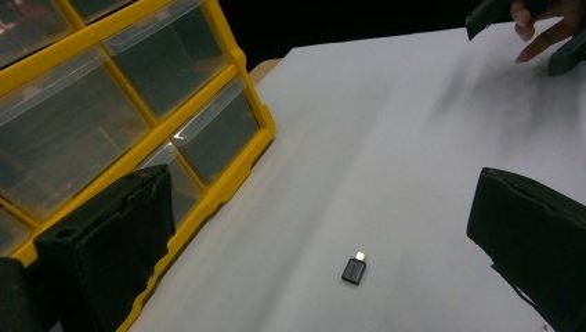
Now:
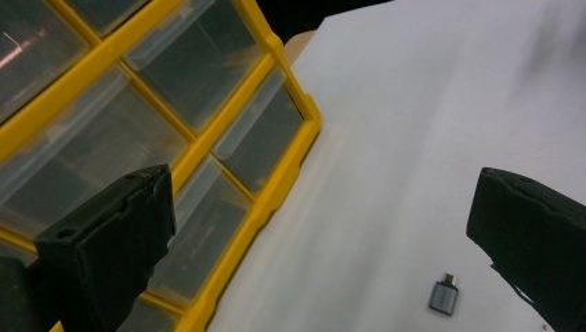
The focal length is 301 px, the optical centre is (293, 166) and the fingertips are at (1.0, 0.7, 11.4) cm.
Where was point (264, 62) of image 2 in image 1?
[227, 71]
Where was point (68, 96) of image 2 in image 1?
[47, 65]
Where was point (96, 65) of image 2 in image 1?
[77, 44]
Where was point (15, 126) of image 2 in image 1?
out of view
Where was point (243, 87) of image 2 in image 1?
[206, 89]
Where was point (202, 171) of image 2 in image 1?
[159, 153]
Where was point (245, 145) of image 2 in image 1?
[202, 139]
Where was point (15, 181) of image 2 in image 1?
out of view
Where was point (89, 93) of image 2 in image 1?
[66, 66]
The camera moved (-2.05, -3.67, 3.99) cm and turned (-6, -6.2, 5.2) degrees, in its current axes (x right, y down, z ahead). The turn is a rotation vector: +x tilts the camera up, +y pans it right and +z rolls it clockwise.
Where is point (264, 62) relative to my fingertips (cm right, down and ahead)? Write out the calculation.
Match in image 1: (227, 71)
Lens distortion: small
With the camera's turn undone = (227, 71) rotated by (6, 6.2, -5.2) degrees = (249, 42)
Parallax in y = 42 - 62 = -20 px
Pixels from centre = 42 - 166 = -124 px
Depth = (focal length * move down - pixels from centre * move ahead) / parallax = (301 * (-3.67) - (-124) * 3.99) / (-20) = (-1104.67 - (-494.76)) / (-20) = -609.91 / (-20) = 30.5 cm
Right of the camera = (x - centre x) * depth / focal length = (264 - 293) * 30.5 / 301 = -2.9 cm
Down from the camera = (y - centre y) * depth / focal length = (62 - 166) * 30.5 / 301 = -10.5 cm
Offset = (right, down, depth) - fingertips = (-2.9, -10.5, 30.5) - (1.0, 0.7, 11.4) = (-3.9, -11.2, 19.1) cm
Would closing now pinch that exact spot? no
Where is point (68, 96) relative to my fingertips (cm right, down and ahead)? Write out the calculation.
Match in image 1: (47, 65)
Lens distortion: small
With the camera's turn undone = (47, 65) rotated by (6, 6.2, -5.2) degrees = (81, 59)
Parallax in y = 59 - 96 = -37 px
Pixels from centre = 59 - 166 = -107 px
Depth = (focal length * move down - pixels from centre * move ahead) / parallax = (301 * (-3.67) - (-107) * 3.99) / (-37) = (-1104.67 - (-426.93)) / (-37) = -677.74 / (-37) = 18.3 cm
Right of the camera = (x - centre x) * depth / focal length = (68 - 293) * 18.3 / 301 = -13.7 cm
Down from the camera = (y - centre y) * depth / focal length = (96 - 166) * 18.3 / 301 = -4.3 cm
Offset = (right, down, depth) - fingertips = (-13.7, -4.3, 18.3) - (1.0, 0.7, 11.4) = (-14.7, -5.0, 6.9) cm
Would closing now pinch that exact spot? no
